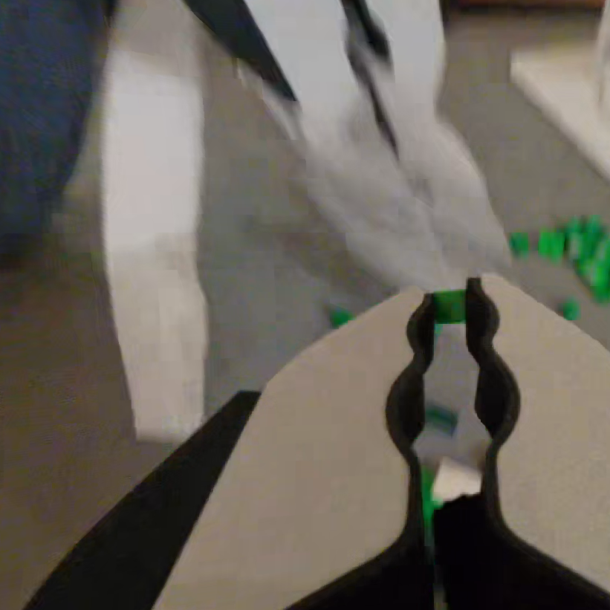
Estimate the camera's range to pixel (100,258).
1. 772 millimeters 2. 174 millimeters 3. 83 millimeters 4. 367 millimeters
4.
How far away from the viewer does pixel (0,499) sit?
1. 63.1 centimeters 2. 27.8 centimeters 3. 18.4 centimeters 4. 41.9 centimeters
2.
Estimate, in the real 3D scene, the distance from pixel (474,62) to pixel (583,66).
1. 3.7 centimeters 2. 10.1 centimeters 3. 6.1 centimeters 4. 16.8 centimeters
2.
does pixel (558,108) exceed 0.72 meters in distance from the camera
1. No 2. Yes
1.
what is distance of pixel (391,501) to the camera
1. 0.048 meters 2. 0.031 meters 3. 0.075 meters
3.
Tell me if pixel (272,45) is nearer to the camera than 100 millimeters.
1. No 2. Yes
1.
